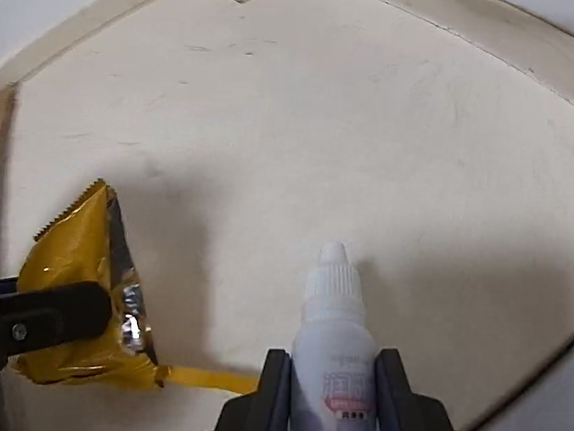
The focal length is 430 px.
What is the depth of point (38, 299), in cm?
11.1
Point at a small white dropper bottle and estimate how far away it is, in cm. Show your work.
Pixel: (334, 384)
Endpoints: (293, 362), (374, 361)
Size in the image = √((374 - 293)² + (362 - 361)²) = 81 px
Real size ≈ 2.2 cm
Distance = focal length · real size / size in the image = 430 · 2.2 / 81 = 11.7 cm
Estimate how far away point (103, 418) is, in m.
0.162
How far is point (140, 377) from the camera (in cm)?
14.0
